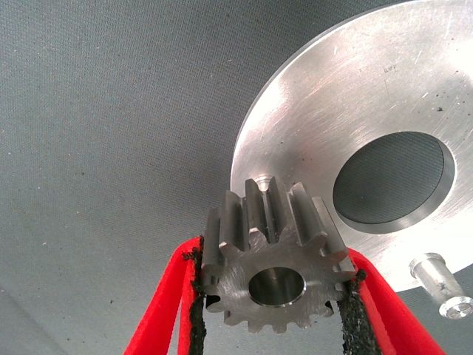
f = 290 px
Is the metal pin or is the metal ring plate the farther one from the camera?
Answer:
The metal pin
